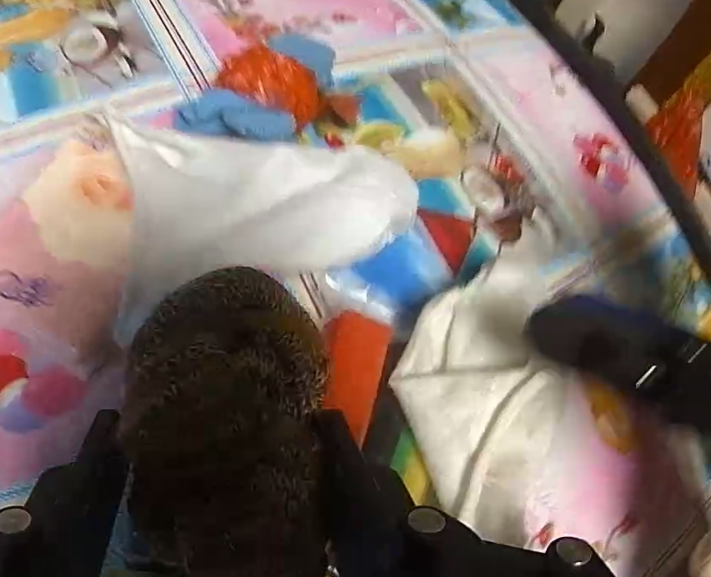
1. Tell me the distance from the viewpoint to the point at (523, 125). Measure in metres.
0.264
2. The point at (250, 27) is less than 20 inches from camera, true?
yes
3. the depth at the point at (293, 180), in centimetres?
16.3
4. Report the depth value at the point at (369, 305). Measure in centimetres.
19.0
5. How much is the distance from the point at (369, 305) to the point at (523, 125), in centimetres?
14.9
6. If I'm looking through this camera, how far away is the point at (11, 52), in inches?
7.3
